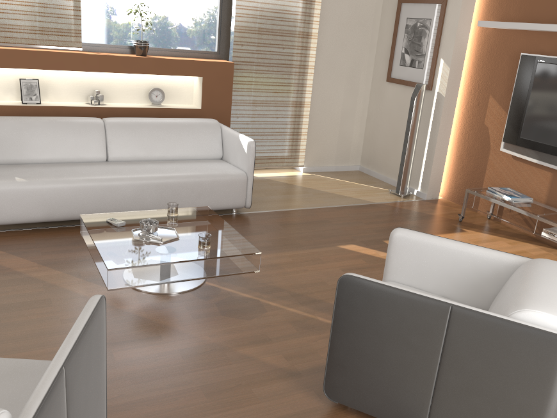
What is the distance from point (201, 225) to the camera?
3744 mm

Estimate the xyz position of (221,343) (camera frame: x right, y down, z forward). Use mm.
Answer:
(-299, 701, 2950)

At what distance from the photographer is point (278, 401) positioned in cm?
254

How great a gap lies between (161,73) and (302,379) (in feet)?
12.0

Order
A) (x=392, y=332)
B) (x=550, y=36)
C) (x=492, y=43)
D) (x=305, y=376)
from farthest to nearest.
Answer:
(x=492, y=43) > (x=550, y=36) > (x=305, y=376) > (x=392, y=332)

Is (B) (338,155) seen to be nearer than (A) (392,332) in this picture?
No

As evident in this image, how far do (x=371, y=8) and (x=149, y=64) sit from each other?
2.62 m

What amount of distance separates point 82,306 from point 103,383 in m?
1.25

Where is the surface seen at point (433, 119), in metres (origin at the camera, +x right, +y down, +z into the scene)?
(1.58, -0.92, 5.82)

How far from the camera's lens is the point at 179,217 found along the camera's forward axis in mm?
3848

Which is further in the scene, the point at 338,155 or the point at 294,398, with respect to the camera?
the point at 338,155

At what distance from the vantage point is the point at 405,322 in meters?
2.24

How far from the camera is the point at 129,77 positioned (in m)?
5.55

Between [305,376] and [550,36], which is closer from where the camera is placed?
[305,376]

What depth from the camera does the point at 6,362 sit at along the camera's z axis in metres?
1.99

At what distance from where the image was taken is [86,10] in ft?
17.3

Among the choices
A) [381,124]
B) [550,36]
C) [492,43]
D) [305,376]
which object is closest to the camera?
[305,376]

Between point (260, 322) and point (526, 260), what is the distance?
1.43 meters

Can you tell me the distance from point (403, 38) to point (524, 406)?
15.8ft

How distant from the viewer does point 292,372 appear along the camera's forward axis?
9.06 ft

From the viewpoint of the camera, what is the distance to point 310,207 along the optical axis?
5336 mm

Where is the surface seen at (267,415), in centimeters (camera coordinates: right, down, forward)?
(-5, 89, 244)

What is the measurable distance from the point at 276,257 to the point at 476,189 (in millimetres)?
2188
